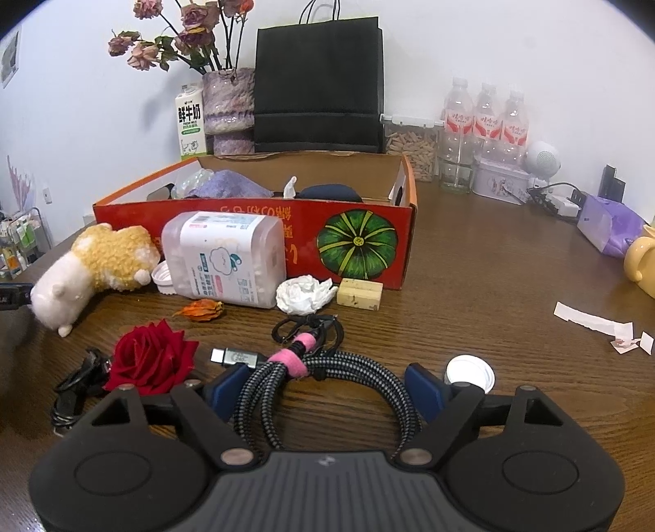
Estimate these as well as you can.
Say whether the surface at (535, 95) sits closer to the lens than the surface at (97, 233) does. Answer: no
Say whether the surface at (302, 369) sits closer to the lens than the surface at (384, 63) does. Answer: yes
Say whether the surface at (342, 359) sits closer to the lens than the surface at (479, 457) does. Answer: no
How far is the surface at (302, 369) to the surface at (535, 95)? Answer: 71.8 cm
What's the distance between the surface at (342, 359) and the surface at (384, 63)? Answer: 64.4 cm
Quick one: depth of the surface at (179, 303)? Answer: 22.9 cm
